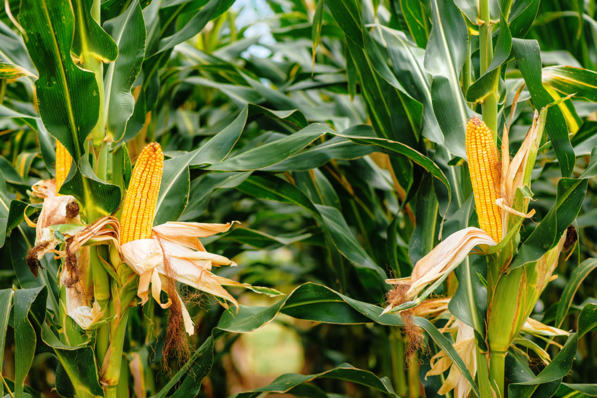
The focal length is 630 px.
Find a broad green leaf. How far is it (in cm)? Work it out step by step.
Location: (543, 99)
Endpoints: (519, 39), (571, 172)
Size in the image = sqrt((571 - 519)^2 + (172 - 39)^2) = 143 px
Physical size ≈ 20.0 cm
Depth = focal length * physical size / size in the image = 630 * 20.0 / 143 = 88.1 cm
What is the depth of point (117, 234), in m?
0.862
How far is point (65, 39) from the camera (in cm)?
79.7
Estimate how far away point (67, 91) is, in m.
0.819
